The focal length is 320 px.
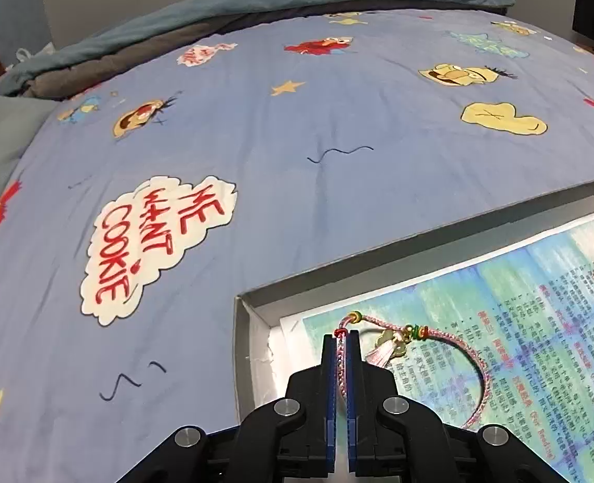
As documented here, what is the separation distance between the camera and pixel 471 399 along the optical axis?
4.78 inches

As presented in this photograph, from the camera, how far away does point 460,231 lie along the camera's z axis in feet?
0.507

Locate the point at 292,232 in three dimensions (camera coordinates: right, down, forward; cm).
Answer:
(-0.3, -0.6, 21.9)

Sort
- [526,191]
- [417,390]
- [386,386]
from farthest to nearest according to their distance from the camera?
[526,191] > [417,390] > [386,386]

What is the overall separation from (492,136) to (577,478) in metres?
0.285

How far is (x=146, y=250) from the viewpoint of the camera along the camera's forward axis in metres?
0.236

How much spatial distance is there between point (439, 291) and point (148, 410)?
0.592 ft

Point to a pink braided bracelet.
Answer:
(479, 364)

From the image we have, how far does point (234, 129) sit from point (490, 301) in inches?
11.92

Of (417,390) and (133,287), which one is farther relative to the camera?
(133,287)

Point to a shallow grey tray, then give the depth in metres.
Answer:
(447, 234), 0.154 metres

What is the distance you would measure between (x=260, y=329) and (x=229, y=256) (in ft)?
0.228

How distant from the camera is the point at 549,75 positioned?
1.171 feet

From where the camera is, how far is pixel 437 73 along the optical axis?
372mm

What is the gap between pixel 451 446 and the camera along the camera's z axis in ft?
0.182

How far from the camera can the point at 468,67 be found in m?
0.382

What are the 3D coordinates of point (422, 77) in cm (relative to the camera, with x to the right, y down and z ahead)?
(15.8, -22.4, 36.4)

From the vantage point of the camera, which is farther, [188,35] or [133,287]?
[188,35]

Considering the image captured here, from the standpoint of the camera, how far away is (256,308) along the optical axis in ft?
0.527
